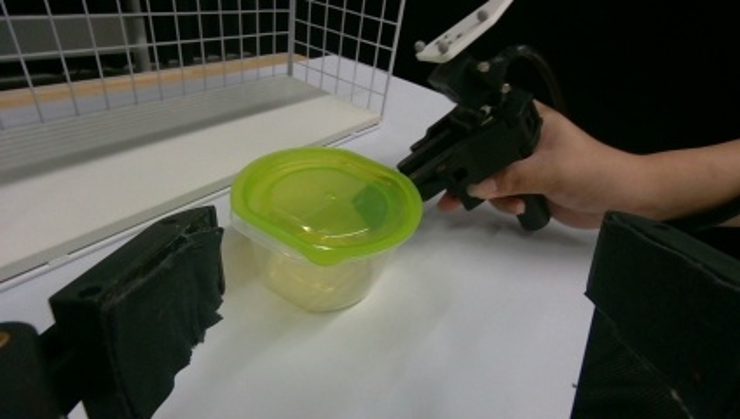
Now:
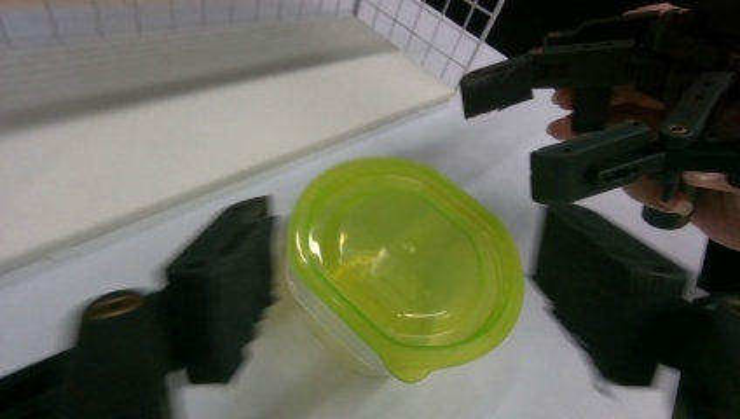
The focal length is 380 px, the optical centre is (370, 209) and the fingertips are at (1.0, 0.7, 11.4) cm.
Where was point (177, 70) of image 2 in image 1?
[140, 130]
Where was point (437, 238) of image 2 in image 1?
[351, 189]
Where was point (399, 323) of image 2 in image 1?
[326, 240]
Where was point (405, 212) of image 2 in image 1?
[327, 179]
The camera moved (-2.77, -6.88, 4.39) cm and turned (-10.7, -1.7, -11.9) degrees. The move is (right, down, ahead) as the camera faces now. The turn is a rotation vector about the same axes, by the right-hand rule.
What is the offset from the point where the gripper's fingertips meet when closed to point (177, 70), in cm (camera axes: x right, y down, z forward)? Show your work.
In image 1: (140, 130)
Lens distortion: small
With the camera's turn undone = (140, 130) rotated by (10.7, 1.7, 11.9) degrees = (169, 6)
Parallax in y = 6 - 70 = -64 px
Pixels from centre = 6 - 209 = -203 px
Depth = (focal length × move down - pixels from centre × move ahead) / parallax = (380 × (-6.88) - (-203) × 4.39) / (-64) = (-2614.4 - (-891.17)) / (-64) = -1723.23 / (-64) = 26.9 cm
Right of the camera ≈ -13.8 cm
Down from the camera ≈ -9.9 cm
From the fingertips = (right, down, depth) - fingertips = (-13.8, -9.9, 26.9) - (1.0, 0.7, 11.4) = (-14.8, -10.6, 15.5) cm
If I closed now, would that point be between the fingertips? no
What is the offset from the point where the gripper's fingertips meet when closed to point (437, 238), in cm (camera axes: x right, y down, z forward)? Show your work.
In image 1: (351, 189)
Lens distortion: small
With the camera's turn undone = (351, 189) rotated by (10.7, 1.7, 11.9) degrees = (374, 114)
Parallax in y = 114 - 238 = -124 px
Pixels from centre = 114 - 209 = -95 px
Depth = (focal length × move down - pixels from centre × move ahead) / parallax = (380 × (-6.88) - (-95) × 4.39) / (-124) = (-2614.4 - (-417.05)) / (-124) = -2197.35 / (-124) = 17.7 cm
Right of the camera = (x - centre x) × depth / focal length = (437 - 370) × 17.7 / 380 = 3.1 cm
Down from the camera = (y - centre y) × depth / focal length = (238 - 209) × 17.7 / 380 = 1.4 cm
From the fingertips = (right, down, depth) - fingertips = (3.1, 1.4, 17.7) - (1.0, 0.7, 11.4) = (2.1, 0.7, 6.3) cm
If I closed now, would that point be between the fingertips? no
